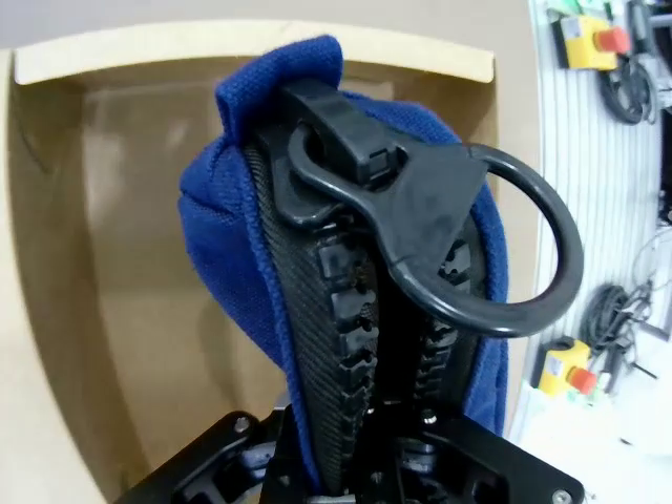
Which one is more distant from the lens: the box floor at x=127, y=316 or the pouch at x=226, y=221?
the box floor

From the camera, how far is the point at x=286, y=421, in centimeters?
about 9.7 cm

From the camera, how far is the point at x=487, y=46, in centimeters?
about 23.0 cm

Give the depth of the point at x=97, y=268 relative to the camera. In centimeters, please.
about 17.3 cm

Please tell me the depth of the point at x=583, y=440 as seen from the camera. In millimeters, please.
about 466 mm

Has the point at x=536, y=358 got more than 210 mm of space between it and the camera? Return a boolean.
true

